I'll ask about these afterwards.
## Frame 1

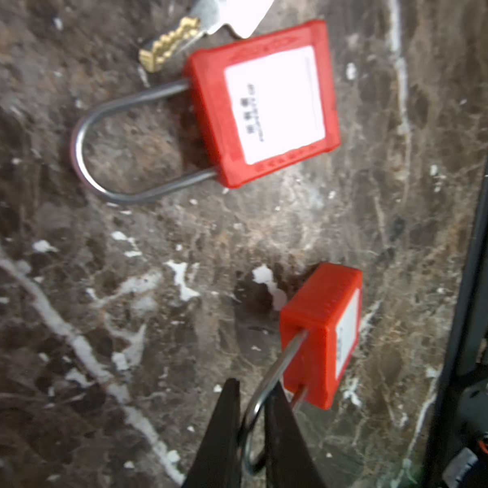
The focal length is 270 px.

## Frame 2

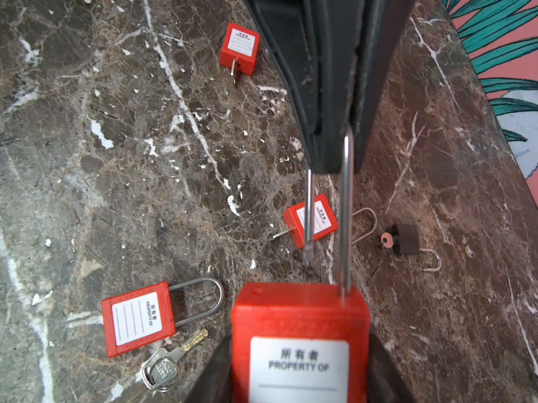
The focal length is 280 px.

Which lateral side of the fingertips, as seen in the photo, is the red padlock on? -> left
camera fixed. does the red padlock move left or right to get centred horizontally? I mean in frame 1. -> left
